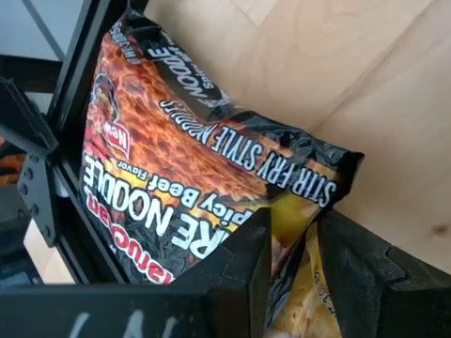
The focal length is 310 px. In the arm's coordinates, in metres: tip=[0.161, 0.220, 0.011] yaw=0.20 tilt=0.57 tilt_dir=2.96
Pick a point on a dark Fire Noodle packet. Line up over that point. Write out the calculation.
Dark Fire Noodle packet: at (183, 141)
Spot straight below the gripper: (298, 224)
Error right in the image ≈ -0.047 m
Error up in the image ≈ 0.030 m
Image right, in the arm's axes = (cos(yaw), sin(yaw)) = (cos(0.20), sin(0.20)) = (0.980, 0.199)
Image up, in the arm's axes = (-sin(yaw), cos(yaw)) = (-0.199, 0.980)
Move = error right × image right + error up × image up = -0.047 × (0.980, 0.199) + 0.030 × (-0.199, 0.980) = (-0.052, 0.020) m
New position = tip + move = (0.161, 0.220) + (-0.052, 0.020) = (0.109, 0.240) m
Length of the move = √((-0.052)² + 0.020²) = 0.056 m
Lined up already (within 0.02 m)? 0.056 ≥ 0.02, so no
